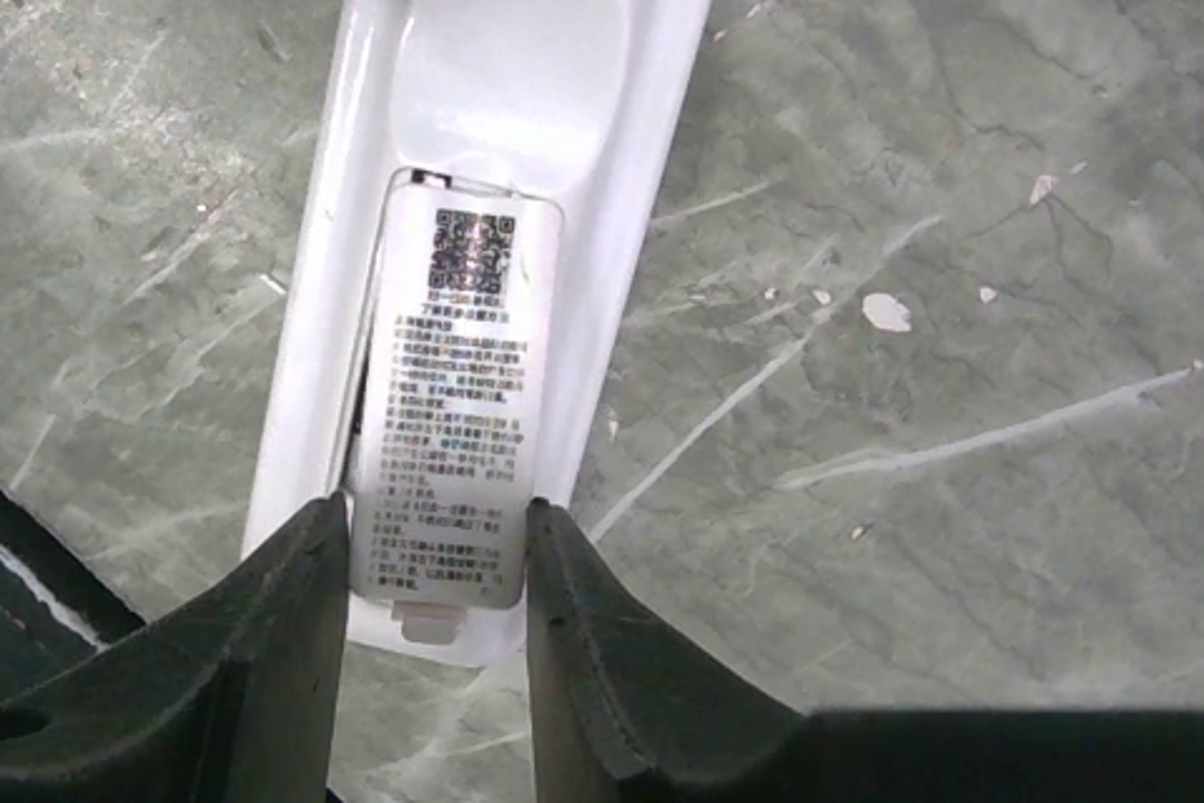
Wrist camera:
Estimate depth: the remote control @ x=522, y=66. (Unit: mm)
Approximately 145 mm.
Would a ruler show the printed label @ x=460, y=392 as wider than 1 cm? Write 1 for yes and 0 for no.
1
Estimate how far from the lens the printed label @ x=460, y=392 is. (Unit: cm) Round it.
Approximately 15 cm.
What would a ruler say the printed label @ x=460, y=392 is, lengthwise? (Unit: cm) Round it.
Approximately 6 cm.
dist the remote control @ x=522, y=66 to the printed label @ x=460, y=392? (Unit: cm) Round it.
Approximately 4 cm.
